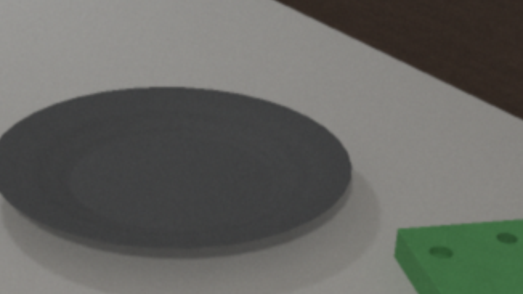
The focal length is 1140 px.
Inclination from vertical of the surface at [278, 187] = 70°
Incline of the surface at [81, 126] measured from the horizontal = 18°
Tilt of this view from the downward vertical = 64°
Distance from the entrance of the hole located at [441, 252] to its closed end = 0.004m
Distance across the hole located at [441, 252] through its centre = 0.012m
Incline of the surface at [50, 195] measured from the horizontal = 19°
